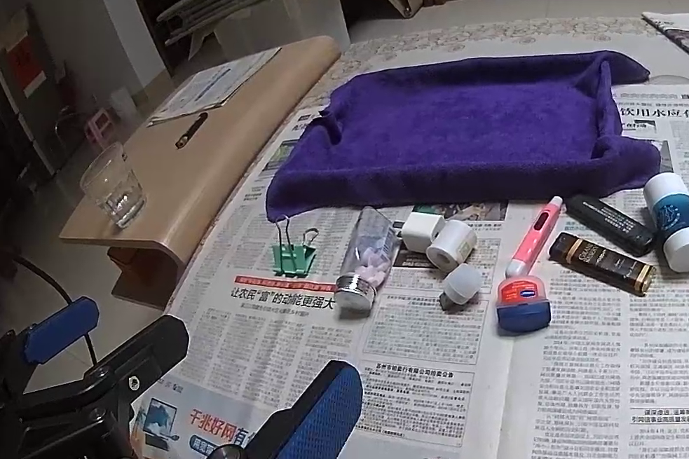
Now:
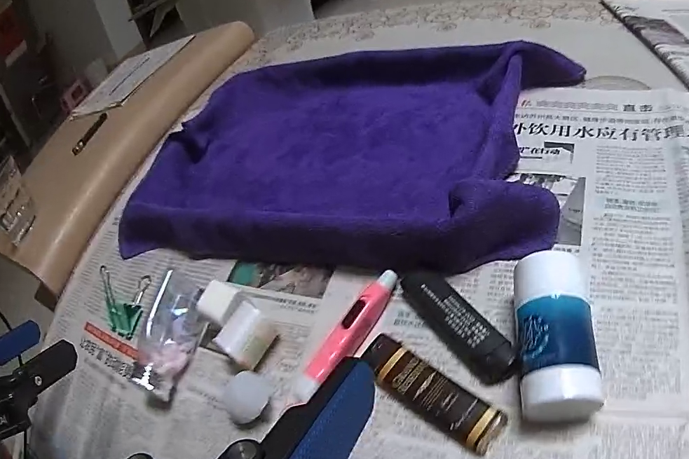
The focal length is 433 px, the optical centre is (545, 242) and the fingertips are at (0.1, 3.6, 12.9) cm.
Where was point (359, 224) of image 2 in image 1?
[536, 165]
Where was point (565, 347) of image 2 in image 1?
out of view
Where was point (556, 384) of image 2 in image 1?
out of view
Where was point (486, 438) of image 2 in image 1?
[646, 282]
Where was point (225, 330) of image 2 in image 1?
[437, 241]
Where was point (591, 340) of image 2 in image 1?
out of view
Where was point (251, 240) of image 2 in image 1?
[435, 185]
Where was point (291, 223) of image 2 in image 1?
[478, 167]
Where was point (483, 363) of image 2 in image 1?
[634, 241]
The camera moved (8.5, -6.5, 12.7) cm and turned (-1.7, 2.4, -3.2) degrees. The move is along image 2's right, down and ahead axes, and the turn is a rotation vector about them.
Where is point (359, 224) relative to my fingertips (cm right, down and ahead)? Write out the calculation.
Same point in image 1: (536, 165)
Lens distortion: too large to triangulate
Estimated depth ≈ 22.0 cm
Right of the camera ≈ -10.1 cm
Down from the camera ≈ -1.0 cm
Offset = (right, down, depth) - fingertips = (-10.1, -1.0, 22.0) - (0.1, 3.6, 12.9) = (-10.2, -4.6, 9.1) cm
If I closed now, would that point be between the fingertips? no
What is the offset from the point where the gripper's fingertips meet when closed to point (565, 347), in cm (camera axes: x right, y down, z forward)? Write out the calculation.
Same point in image 1: out of view, so can't triangulate
Estimated depth ≈ 17.8 cm
Right of the camera = (x - centre x) · depth / focal length = (565 - 545) · 17.8 / 433 = 0.8 cm
Down from the camera = (y - centre y) · depth / focal length = (347 - 242) · 17.8 / 433 = 4.3 cm
Offset = (right, down, depth) - fingertips = (0.8, 4.3, 17.8) - (0.1, 3.6, 12.9) = (0.7, 0.7, 4.9) cm
If I closed now, would that point be between the fingertips? no
